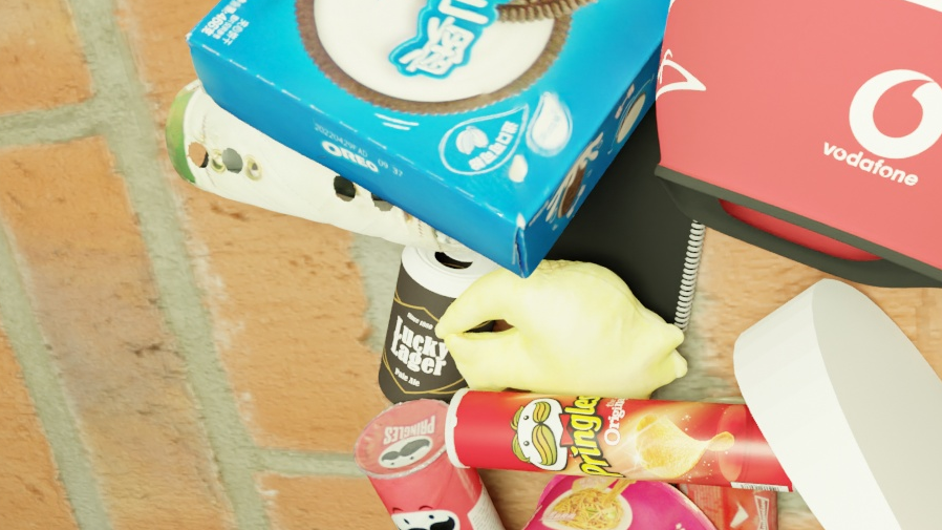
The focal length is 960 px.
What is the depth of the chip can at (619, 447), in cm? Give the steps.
Opposite edges: (446, 427), (773, 452)
True span parallel to the image plane ≈ 20.1 cm
Apparent span = √((773 − 446)² + (452 − 427)²) = 328 px
Distance from the camera = focal length × true span / apparent span = 960 × 20.1 / 328 = 58.8 cm
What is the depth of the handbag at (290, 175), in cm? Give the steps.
Opposite edges: (187, 84), (466, 257)
True span parallel to the image plane ≈ 20.6 cm
Apparent span = √((466 − 187)² + (257 − 84)²) = 328 px
Distance from the camera = focal length × true span / apparent span = 960 × 20.6 / 328 = 60.3 cm
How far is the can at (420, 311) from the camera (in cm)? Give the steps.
Opposite edges: (444, 252), (414, 399)
True span parallel to the image plane ≈ 10.5 cm
Apparent span = √((444 − 414)² + (399 − 252)²) = 150 px
Distance from the camera = focal length × true span / apparent span = 960 × 10.5 / 150 = 67.2 cm
